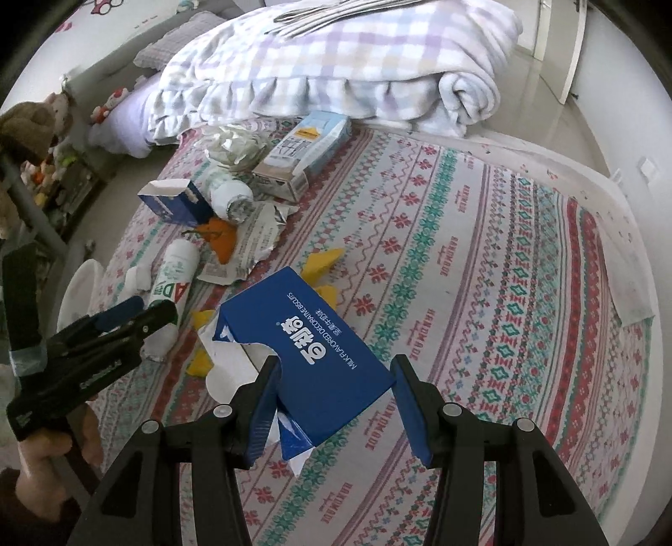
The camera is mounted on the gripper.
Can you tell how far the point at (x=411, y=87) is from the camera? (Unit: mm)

188 mm.

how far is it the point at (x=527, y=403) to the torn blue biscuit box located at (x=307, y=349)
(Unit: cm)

16.8 cm.

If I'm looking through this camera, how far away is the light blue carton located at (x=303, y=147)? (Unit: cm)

22.6 cm.

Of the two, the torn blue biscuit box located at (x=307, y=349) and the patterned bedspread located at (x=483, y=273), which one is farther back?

The patterned bedspread.

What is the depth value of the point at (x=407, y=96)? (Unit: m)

0.200 m.

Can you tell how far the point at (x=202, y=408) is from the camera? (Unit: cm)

17.9 cm.

